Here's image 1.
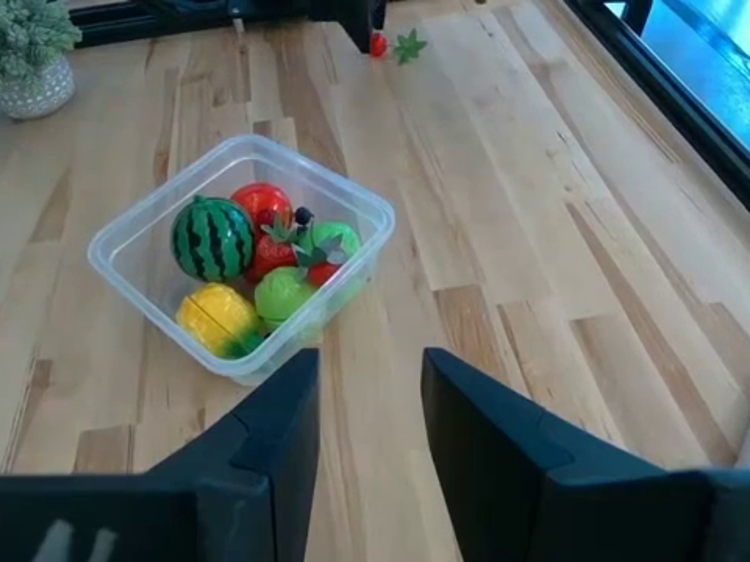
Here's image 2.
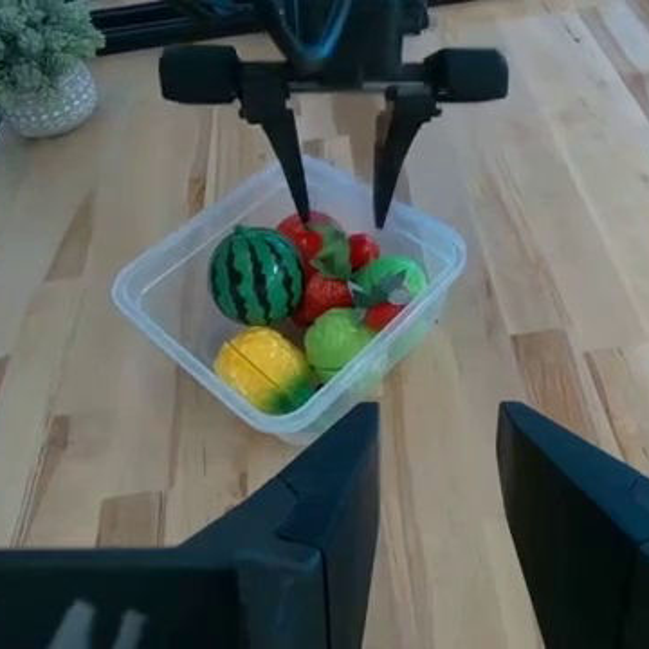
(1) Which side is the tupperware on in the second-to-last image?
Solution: left
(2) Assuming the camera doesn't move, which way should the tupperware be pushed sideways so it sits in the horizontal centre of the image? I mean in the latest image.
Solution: left
